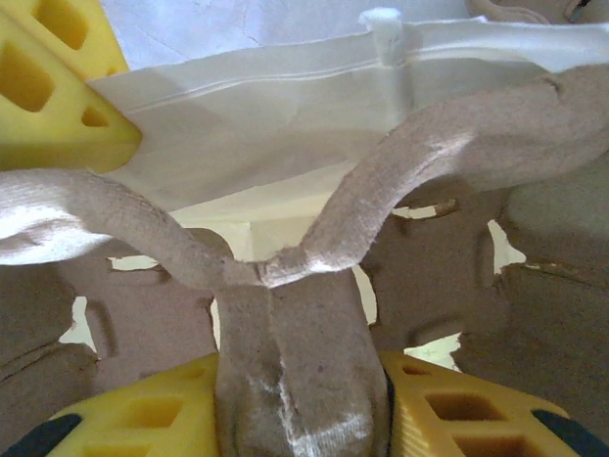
- the camera and pixel (351,351) more than 5 inches apart? True or false?
- false
- Between pixel (591,299) and the brown pulp cup carrier seen at (303,384), which is at greater depth?
- Pixel (591,299) lies farther out.
- closer to camera: pixel (156,228) or pixel (501,276)?
- I'd say pixel (156,228).
